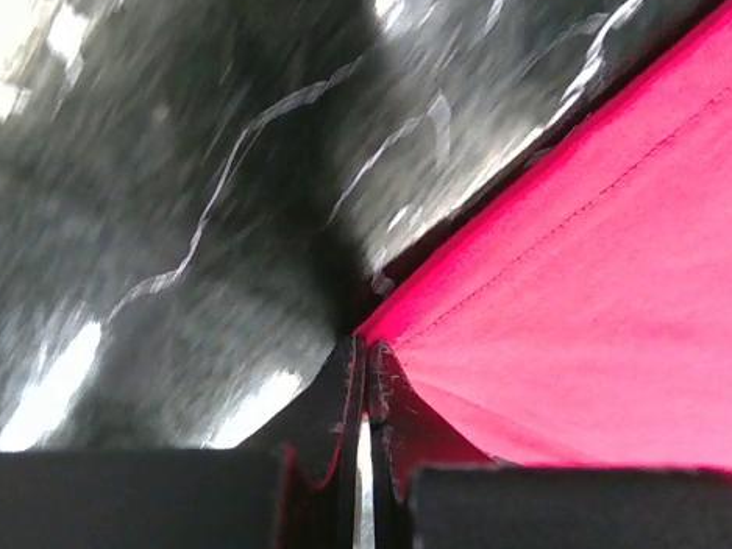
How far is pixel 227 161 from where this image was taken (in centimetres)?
11.7

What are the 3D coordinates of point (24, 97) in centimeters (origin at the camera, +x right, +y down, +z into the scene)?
(-5.8, -3.0, 10.4)

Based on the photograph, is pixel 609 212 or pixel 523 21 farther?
pixel 609 212

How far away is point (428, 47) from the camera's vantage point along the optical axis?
0.357ft

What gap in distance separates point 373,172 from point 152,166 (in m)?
0.043

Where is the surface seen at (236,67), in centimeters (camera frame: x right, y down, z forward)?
(-2.3, -3.6, 10.6)

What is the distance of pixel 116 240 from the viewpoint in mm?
124

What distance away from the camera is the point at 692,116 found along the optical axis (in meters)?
0.123

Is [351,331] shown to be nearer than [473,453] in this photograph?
No

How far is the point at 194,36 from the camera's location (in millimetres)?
102

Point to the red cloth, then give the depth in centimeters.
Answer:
[656,259], 14.4 centimeters

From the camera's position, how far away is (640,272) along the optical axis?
146mm

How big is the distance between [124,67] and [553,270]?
9.9cm

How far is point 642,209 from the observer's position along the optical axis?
0.443 feet

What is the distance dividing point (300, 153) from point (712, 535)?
0.100 metres

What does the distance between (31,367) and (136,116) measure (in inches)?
2.74

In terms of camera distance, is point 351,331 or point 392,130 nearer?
point 392,130

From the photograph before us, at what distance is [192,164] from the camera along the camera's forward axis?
11.6 centimetres
